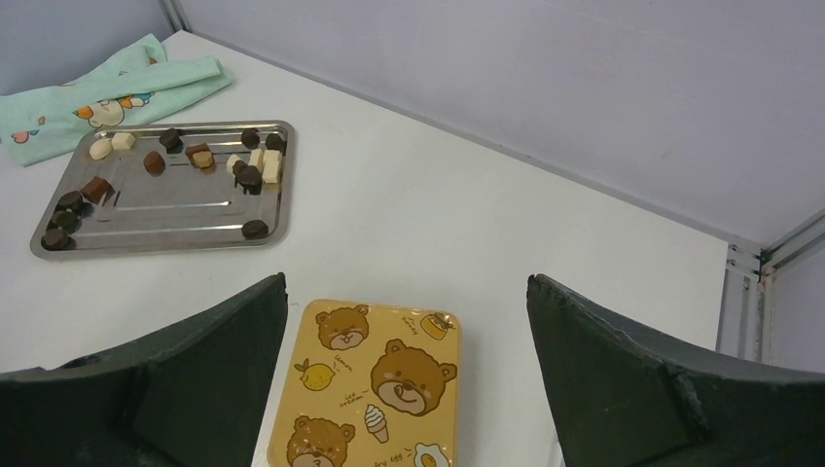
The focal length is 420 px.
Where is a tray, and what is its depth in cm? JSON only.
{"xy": [185, 209], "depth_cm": 62.7}
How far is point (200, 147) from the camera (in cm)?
67.1
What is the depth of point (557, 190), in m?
0.669
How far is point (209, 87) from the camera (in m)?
0.758
